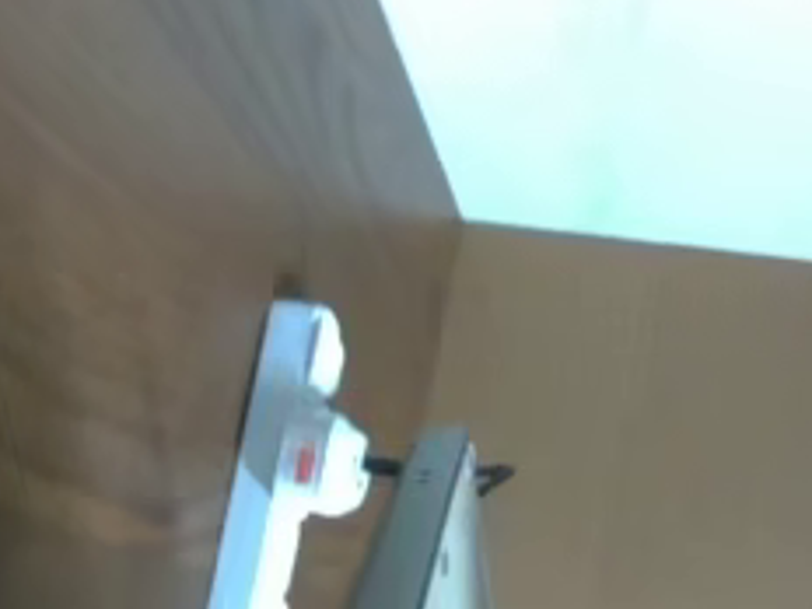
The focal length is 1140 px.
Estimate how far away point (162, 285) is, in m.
0.478
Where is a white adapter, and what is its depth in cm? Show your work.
Location: (295, 474)
Edge pixels: (229, 495), (335, 516)
Apparent size = √((335 − 229)² + (516 − 495)²) = 108 px
Physical size ≈ 5.7 cm
Depth = focal length × physical size ÷ apparent size = 1140 × 5.7 ÷ 108 = 60.2 cm
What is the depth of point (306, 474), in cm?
57.6
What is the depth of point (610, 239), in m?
1.031
